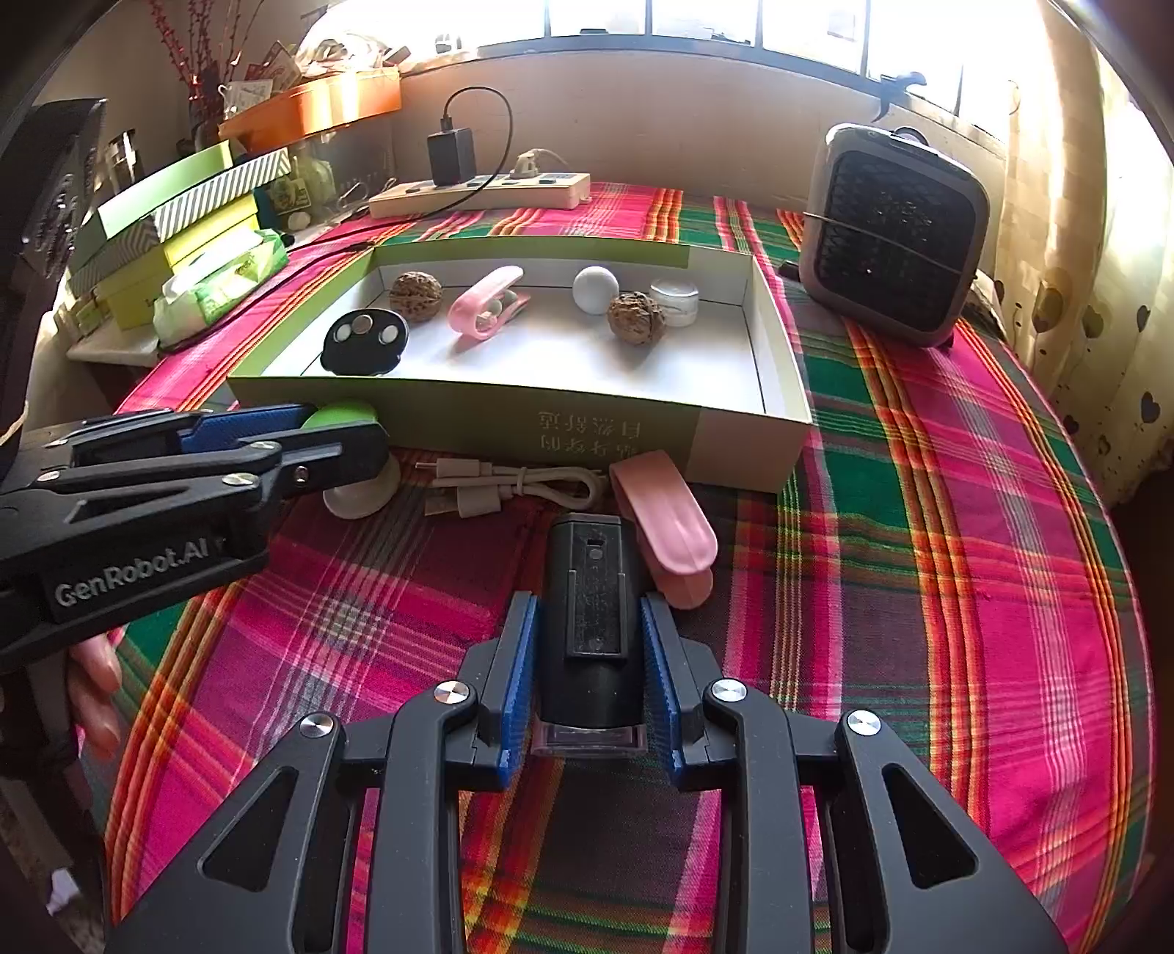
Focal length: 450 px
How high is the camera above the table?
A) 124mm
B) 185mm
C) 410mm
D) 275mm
A
